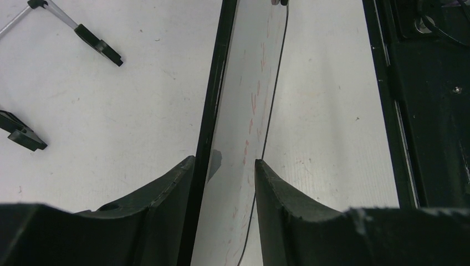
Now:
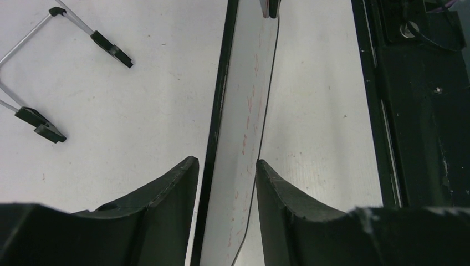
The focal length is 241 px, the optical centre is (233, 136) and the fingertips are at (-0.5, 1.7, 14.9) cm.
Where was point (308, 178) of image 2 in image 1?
[319, 187]
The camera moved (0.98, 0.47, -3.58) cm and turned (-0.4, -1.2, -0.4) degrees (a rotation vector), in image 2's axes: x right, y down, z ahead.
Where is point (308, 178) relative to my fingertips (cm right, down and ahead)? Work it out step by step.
Match in image 1: (319, 187)
Lens distortion: small
Corrected for the turn = (319, 187) rotated by (0.4, 1.2, 0.4) degrees = (324, 186)
Shift in x = 324 − 308 = 16 px
Pixels from centre = 324 − 233 = 91 px
Depth = (focal length × move right − pixels from centre × move ahead) ÷ shift = (241 × 0.98 − 91 × (-3.58)) ÷ 16 = (236.18 − (-325.78)) ÷ 16 = 561.96 ÷ 16 = 35.1 cm
Right of the camera = (x − centre x) × depth ÷ focal length = (308 − 233) × 35.1 ÷ 241 = 10.9 cm
Down from the camera = (y − centre y) × depth ÷ focal length = (178 − 136) × 35.1 ÷ 241 = 6.1 cm
Offset = (right, down, depth) − fingertips = (10.9, 6.1, 35.1) − (-0.5, 1.7, 14.9) = (11.4, 4.4, 20.2) cm
Between the fingers? no
